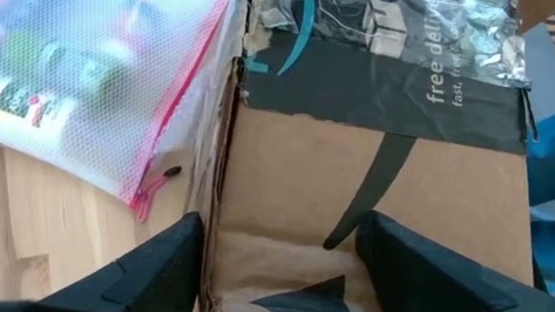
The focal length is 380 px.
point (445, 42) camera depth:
5.0 in
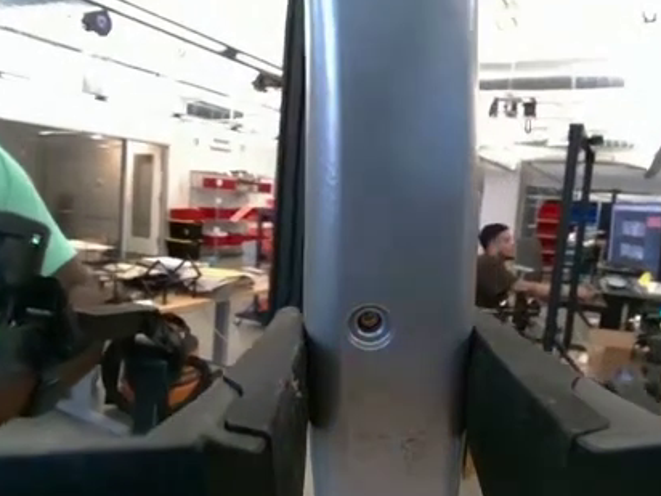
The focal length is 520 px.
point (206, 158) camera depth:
202.3 in
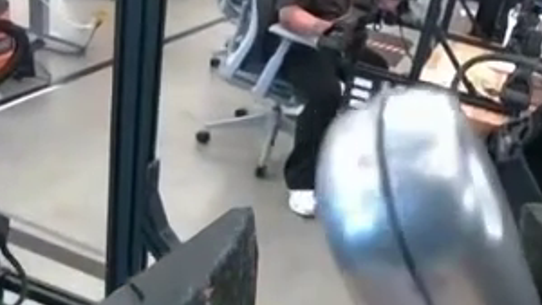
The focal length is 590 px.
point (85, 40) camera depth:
151.5 in
